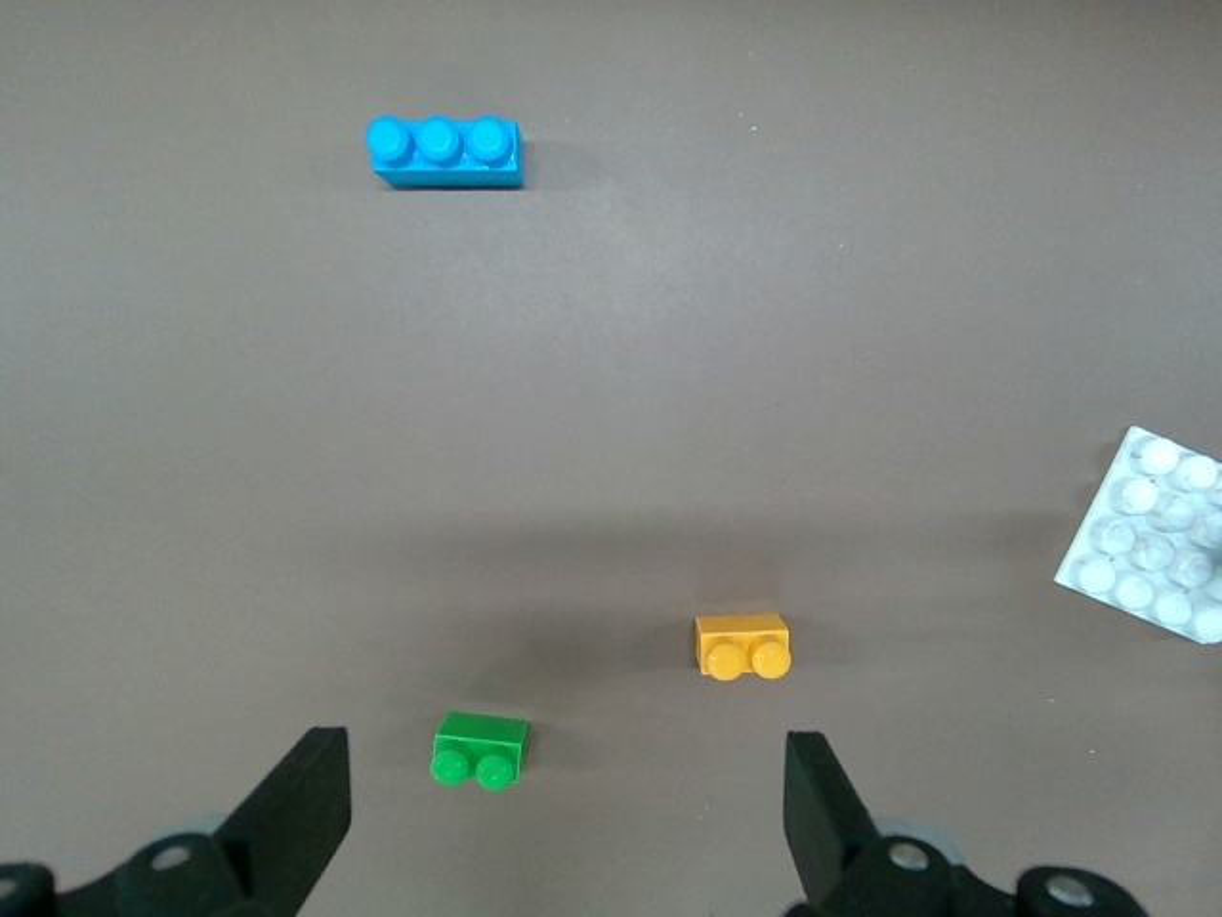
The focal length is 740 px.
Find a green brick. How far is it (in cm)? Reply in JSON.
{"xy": [478, 746], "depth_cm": 52.8}
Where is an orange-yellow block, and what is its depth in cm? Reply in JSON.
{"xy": [741, 642], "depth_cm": 51.8}
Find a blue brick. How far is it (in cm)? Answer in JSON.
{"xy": [445, 151], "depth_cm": 46.8}
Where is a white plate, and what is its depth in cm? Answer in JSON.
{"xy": [1146, 545], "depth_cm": 53.4}
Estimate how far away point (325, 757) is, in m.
0.138
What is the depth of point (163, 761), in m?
0.569
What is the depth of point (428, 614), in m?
0.554
